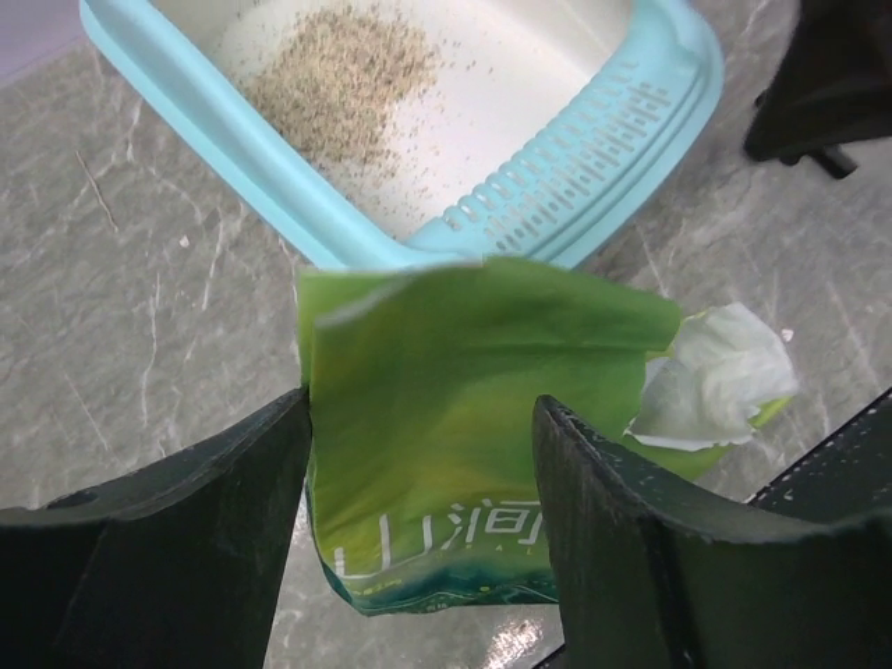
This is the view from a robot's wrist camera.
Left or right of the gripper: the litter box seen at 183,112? left
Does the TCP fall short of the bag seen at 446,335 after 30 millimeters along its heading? no
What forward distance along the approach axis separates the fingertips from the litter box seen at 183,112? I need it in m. 0.294 meters
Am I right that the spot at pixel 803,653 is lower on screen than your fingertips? yes
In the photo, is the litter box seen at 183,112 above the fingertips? yes
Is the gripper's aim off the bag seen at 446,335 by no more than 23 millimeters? yes
